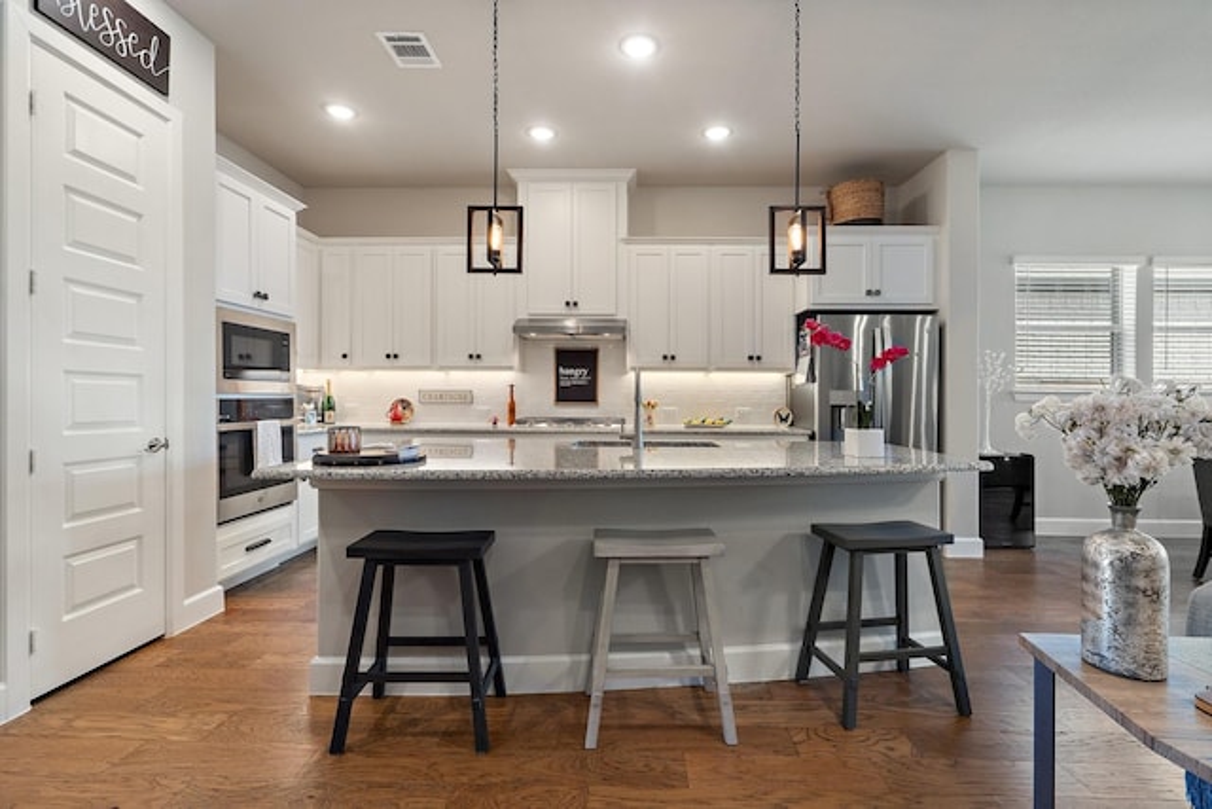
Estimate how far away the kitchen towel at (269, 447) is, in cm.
382.0
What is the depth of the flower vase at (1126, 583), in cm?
122.5
